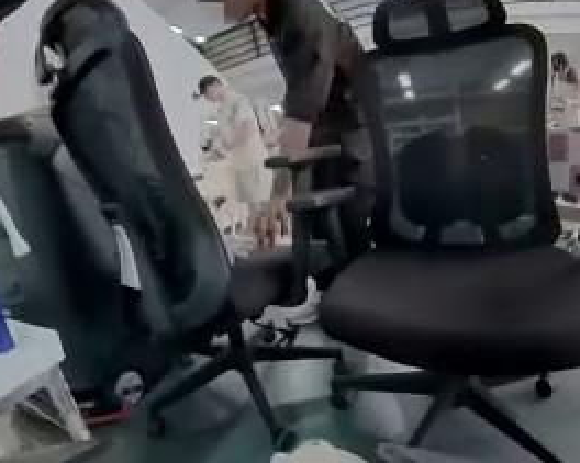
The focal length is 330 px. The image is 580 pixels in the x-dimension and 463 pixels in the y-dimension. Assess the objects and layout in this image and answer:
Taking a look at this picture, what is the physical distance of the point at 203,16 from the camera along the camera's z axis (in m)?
6.051

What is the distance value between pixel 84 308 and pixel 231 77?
6256 millimetres

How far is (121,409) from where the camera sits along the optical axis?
2.930 ft

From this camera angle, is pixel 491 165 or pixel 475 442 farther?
pixel 491 165

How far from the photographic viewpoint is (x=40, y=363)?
459mm

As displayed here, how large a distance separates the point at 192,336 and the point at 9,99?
224.8 centimetres

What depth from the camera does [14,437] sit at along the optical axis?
0.808 metres

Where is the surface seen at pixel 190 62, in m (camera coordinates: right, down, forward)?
(-1.118, -2.029, 3.675)

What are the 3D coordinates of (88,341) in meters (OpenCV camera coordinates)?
(-0.638, 0.339, 0.896)

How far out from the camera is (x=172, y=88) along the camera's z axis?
10.780 ft

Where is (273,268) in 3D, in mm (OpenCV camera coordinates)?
(-39, 89, 797)

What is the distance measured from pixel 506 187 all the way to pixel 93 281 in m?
1.212

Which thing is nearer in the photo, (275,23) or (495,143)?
(495,143)

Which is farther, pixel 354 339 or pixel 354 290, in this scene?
pixel 354 290

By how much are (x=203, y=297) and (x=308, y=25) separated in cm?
85.0

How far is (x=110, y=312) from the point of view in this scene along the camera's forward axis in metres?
0.976

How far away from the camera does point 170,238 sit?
701 millimetres

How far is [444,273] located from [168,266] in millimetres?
603

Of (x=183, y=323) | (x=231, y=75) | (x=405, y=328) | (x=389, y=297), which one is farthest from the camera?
(x=231, y=75)

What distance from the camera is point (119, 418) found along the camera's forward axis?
0.885 meters

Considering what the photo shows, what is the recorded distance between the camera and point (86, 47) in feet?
1.764

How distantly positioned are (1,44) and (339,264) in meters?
2.647

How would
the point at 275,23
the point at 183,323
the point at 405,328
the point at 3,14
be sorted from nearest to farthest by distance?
1. the point at 3,14
2. the point at 405,328
3. the point at 183,323
4. the point at 275,23
